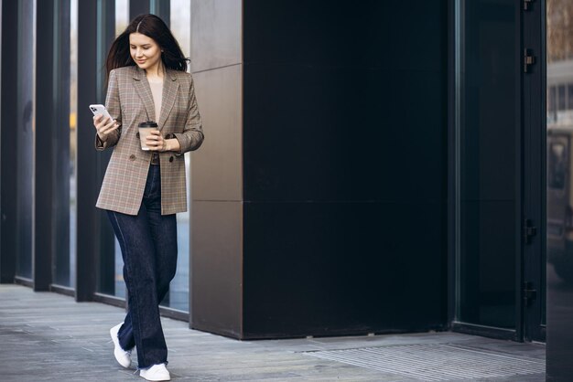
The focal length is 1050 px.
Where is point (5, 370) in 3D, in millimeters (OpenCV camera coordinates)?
(-1653, 1060, 6211)

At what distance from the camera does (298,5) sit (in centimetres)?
781

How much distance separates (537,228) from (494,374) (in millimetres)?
1675

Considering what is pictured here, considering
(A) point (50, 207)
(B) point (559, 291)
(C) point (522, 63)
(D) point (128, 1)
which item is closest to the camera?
(B) point (559, 291)

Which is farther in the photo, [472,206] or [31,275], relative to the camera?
[31,275]

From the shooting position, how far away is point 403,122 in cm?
816

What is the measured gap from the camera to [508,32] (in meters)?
7.79

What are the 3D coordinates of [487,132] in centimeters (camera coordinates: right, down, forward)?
(152, -44, 797)

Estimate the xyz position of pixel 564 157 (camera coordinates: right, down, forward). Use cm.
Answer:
(136, -16, 515)

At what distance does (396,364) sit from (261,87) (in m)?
2.31

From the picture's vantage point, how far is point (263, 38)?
771 centimetres

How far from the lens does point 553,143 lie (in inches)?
205

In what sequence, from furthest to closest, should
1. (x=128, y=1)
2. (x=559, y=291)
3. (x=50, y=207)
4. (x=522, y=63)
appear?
(x=50, y=207), (x=128, y=1), (x=522, y=63), (x=559, y=291)

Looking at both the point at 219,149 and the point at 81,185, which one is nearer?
the point at 219,149

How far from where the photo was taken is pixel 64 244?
1197cm

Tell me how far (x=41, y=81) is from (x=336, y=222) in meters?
5.63

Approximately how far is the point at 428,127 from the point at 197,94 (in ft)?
6.03

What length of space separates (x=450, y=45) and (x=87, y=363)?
3.83m

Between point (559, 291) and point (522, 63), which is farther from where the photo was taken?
point (522, 63)

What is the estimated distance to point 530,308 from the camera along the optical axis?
7.55 metres

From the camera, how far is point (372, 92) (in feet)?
26.5

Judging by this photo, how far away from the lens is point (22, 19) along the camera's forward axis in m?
13.5

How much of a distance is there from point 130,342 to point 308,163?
87.5 inches
